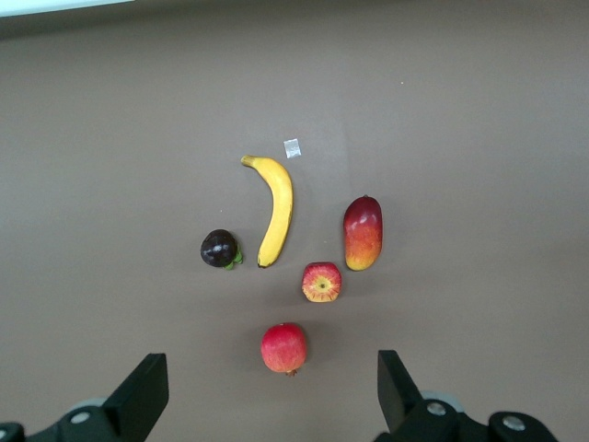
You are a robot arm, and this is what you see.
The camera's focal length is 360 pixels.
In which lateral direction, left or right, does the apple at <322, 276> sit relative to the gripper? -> Right
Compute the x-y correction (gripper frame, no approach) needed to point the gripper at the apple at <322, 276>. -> 4.9cm right, then 5.5cm down
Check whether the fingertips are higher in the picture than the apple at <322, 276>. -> No
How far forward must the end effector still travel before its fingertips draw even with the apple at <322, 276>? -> About 39.8cm
